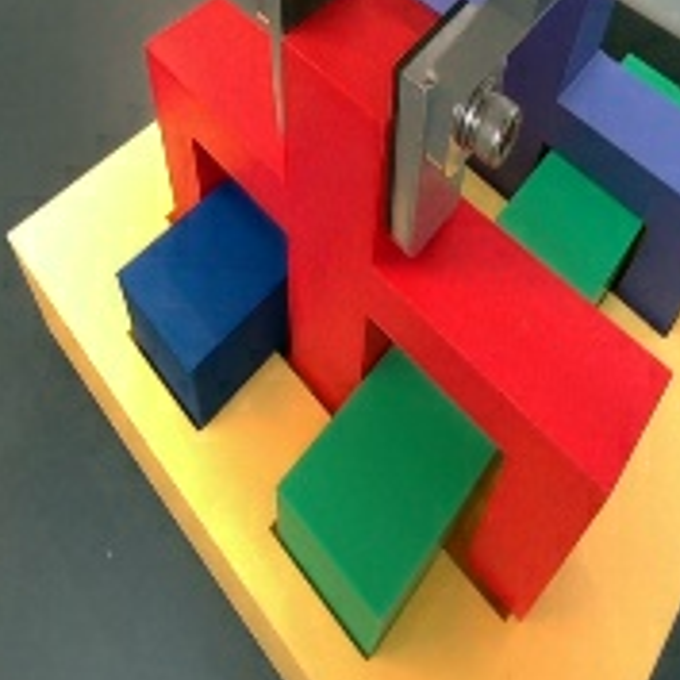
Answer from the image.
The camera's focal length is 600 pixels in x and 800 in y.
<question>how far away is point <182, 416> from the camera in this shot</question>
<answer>19.6 cm</answer>
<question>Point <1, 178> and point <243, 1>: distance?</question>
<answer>16.5 cm</answer>
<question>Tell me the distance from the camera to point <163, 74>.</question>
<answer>18.2 cm</answer>
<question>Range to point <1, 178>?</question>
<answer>30.1 cm</answer>
